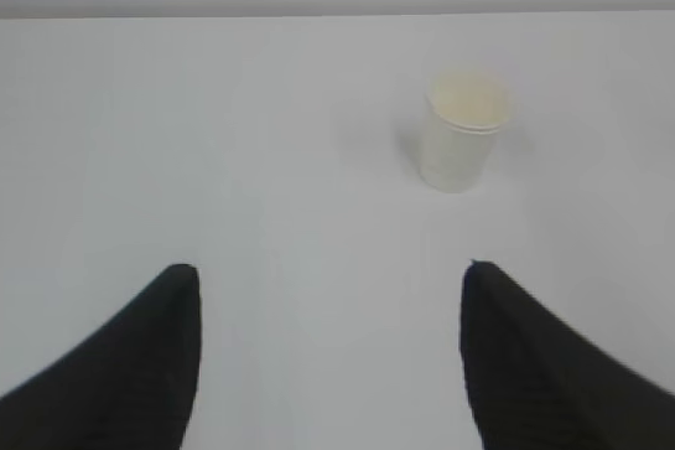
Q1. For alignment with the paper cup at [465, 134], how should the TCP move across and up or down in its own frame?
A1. 0.110 metres to the right, 0.090 metres down

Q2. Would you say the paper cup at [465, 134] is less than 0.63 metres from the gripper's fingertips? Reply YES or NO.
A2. YES

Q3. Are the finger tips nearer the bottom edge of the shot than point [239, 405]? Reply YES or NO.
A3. NO

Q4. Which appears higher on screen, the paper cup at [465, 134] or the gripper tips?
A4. the paper cup at [465, 134]

